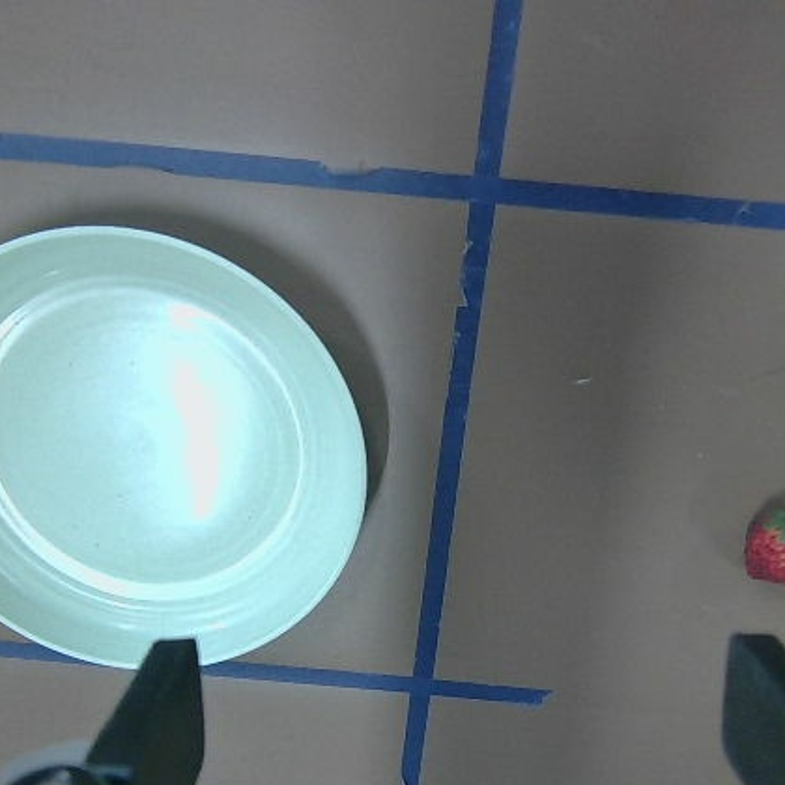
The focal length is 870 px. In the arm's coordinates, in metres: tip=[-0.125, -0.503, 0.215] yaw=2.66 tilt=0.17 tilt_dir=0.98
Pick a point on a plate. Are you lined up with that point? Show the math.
Plate: at (124, 434)
Where the gripper would land: (445, 346)
Error right in the picture ≈ -0.138 m
Error up in the picture ≈ -0.035 m
Picture right, in the arm's axes = (cos(yaw), sin(yaw)) = (cos(2.66), sin(2.66)) = (-0.886, 0.463)
Picture up, in the arm's axes = (-sin(yaw), cos(yaw)) = (-0.463, -0.886)
Move = error right × picture right + error up × picture up = -0.138 × (-0.886, 0.463) + (-0.035) × (-0.463, -0.886) = (0.138, -0.033) m
New position = tip + move = (-0.125, -0.503) + (0.138, -0.033) = (0.013, -0.536) m
Length of the move = √(0.138² + (-0.033)²) = 0.142 m
Lined up (within 0.02 m)? 0.142 ≥ 0.02, so no
